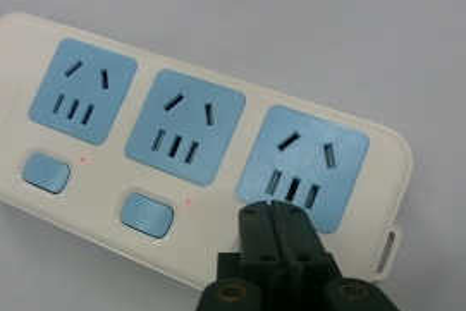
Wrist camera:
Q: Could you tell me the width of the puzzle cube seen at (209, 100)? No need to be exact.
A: I'd need a view that shows the puzzle cube, and this one doesn't.
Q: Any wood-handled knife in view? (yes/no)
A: no
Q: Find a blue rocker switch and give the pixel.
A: (47, 172)
